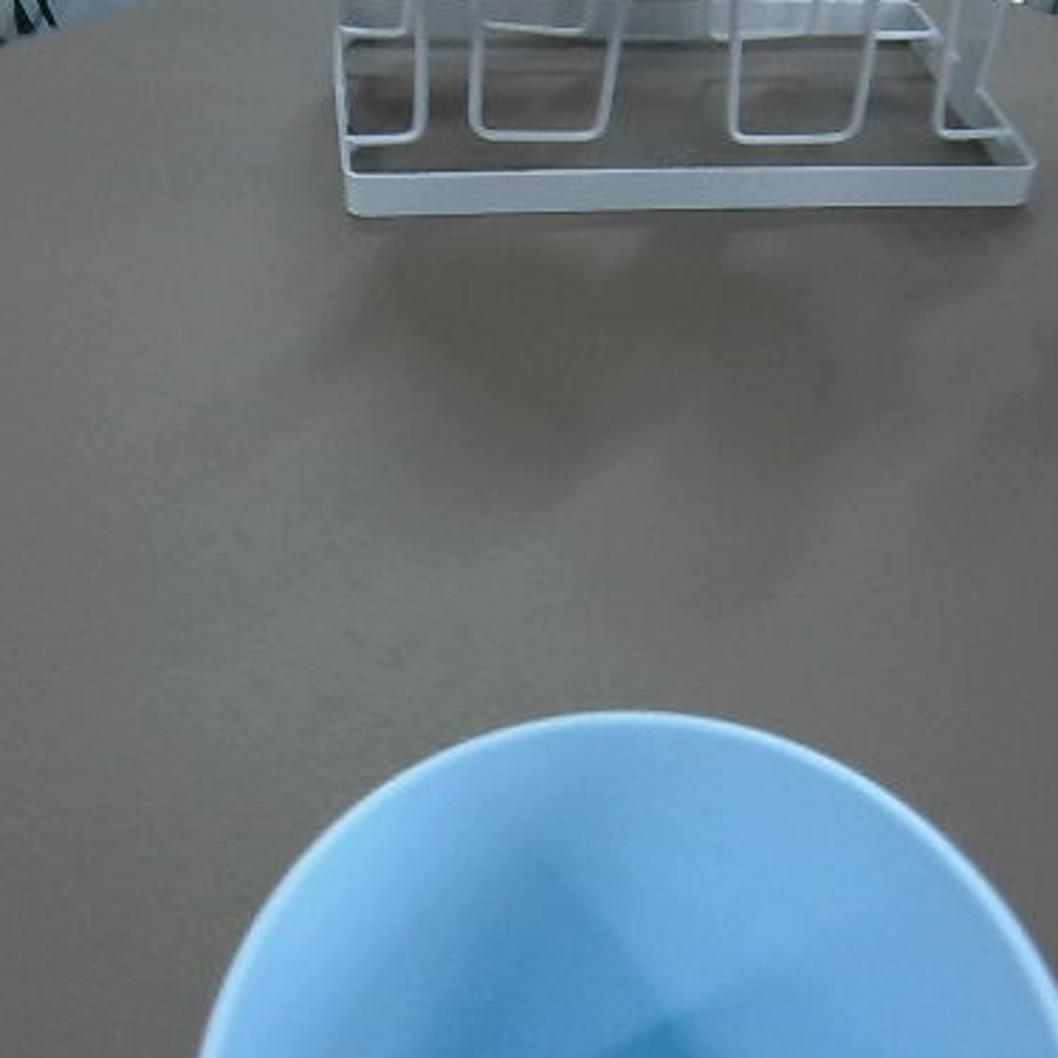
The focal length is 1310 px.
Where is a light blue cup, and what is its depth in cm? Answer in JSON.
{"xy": [627, 983], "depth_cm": 15.7}
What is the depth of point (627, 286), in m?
0.390
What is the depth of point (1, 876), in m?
0.235
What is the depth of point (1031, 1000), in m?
0.125
